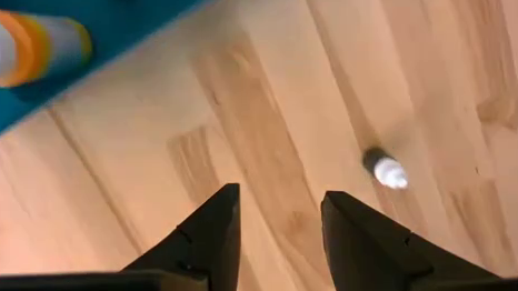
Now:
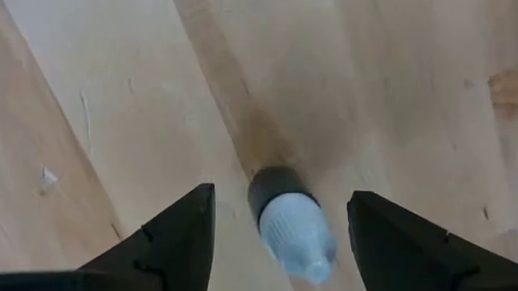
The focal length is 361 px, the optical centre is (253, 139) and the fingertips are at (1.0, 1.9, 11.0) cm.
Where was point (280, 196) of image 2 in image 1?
[381, 159]
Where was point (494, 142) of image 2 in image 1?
[480, 136]
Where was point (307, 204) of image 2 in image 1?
[392, 161]
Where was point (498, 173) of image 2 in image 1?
[483, 151]
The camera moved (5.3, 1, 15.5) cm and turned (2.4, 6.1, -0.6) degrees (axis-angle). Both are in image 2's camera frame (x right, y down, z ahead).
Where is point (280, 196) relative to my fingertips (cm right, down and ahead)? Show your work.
Match in image 1: (381, 159)
Lens distortion: small
Corrected for the turn = (381, 159) rotated by (-2.4, -6.1, 0.6) degrees = (339, 174)
Parallax in x = 339 − 280 = 59 px
Pixels from centre = 339 − 253 = 86 px
Depth = (focal length × move right − pixels from centre × move ahead) ÷ parallax = (361 × 5.3 − 86 × 15.5) ÷ 59 = (1913.3 − 1333) ÷ 59 = 580.3 ÷ 59 = 9.8 cm
Right of the camera = (x − centre x) × depth ÷ focal length = (280 − 253) × 9.8 ÷ 361 = 0.7 cm
Down from the camera = (y − centre y) × depth ÷ focal length = (196 − 139) × 9.8 ÷ 361 = 1.5 cm
Offset = (right, down, depth) − fingertips = (0.7, 1.5, 9.8) − (1.0, 1.9, 11.0) = (-0.3, -0.4, -1.2) cm
Would closing now pinch that exact spot? yes
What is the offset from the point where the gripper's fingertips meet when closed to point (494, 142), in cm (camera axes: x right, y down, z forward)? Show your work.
Match in image 1: (480, 136)
Lens distortion: small
Corrected for the turn = (480, 136) rotated by (-2.4, -6.1, 0.6) degrees = (430, 153)
Parallax in x = 430 − 494 = -64 px
Pixels from centre = 430 − 253 = 177 px
Depth = (focal length × move right − pixels from centre × move ahead) ÷ parallax = (361 × 5.3 − 177 × 15.5) ÷ (-64) = (1913.3 − 2743.5) ÷ (-64) = -830.2 ÷ (-64) = 13.0 cm
Right of the camera = (x − centre x) × depth ÷ focal length = (494 − 253) × 13.0 ÷ 361 = 8.7 cm
Down from the camera = (y − centre y) × depth ÷ focal length = (142 − 139) × 13.0 ÷ 361 = 0.1 cm
Offset = (right, down, depth) − fingertips = (8.7, 0.1, 13.0) − (1.0, 1.9, 11.0) = (7.7, -1.8, 2.0) cm
Would closing now pinch that exact spot? no
